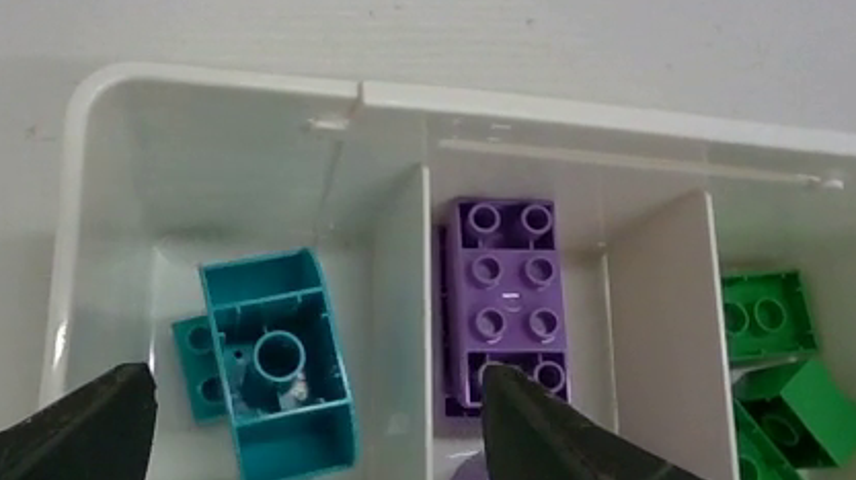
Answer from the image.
- required lateral move for the green brick at x=818, y=427: right
- the purple lego at x=499, y=251 lateral displacement from the jaws: right: 48 mm
- the green brick at x=818, y=427 offset from the gripper tips along pointing direction: 47 mm
- the purple lego at x=499, y=251 along-axis distance ahead of gripper: 79 mm
